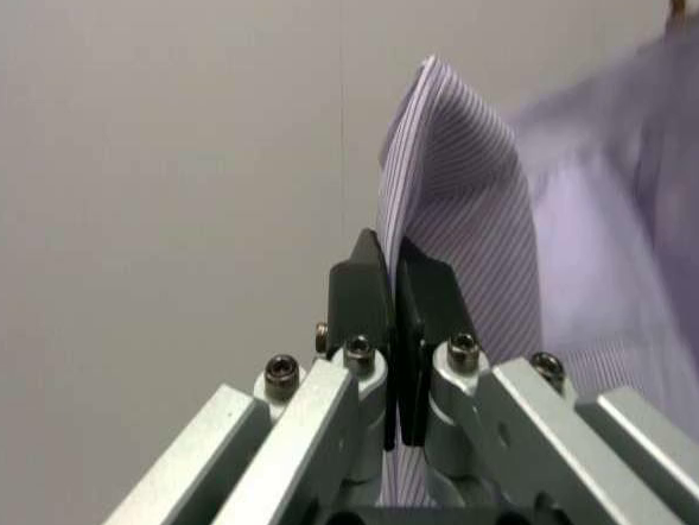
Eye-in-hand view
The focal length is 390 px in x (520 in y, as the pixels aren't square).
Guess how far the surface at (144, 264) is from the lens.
59.6 cm
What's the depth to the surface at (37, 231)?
57.5 cm
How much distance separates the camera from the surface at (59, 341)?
55.9 cm
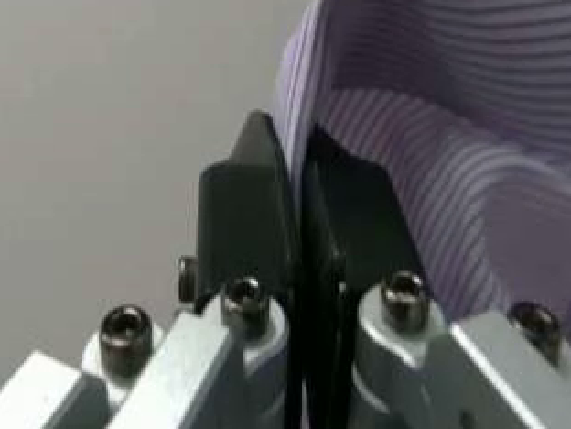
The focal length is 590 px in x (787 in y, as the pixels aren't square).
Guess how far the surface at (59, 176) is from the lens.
67.8 cm
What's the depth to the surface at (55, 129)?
68.5 cm
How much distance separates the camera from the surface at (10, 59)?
69.0 cm
